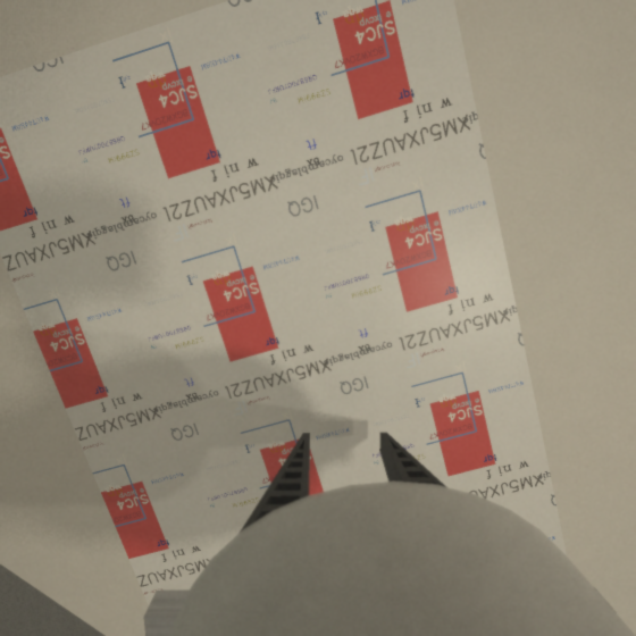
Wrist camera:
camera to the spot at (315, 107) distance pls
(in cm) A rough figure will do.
About 13 centimeters from the camera.
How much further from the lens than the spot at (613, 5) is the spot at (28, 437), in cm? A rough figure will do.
About 3 centimeters further away.
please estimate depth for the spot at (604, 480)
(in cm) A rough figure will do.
About 15 centimeters from the camera.
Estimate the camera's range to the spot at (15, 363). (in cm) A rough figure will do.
Roughly 15 centimeters from the viewpoint.
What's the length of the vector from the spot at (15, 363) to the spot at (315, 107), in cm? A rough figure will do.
Somewhere around 17 centimeters.
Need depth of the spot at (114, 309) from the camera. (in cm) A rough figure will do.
Roughly 14 centimeters from the viewpoint.
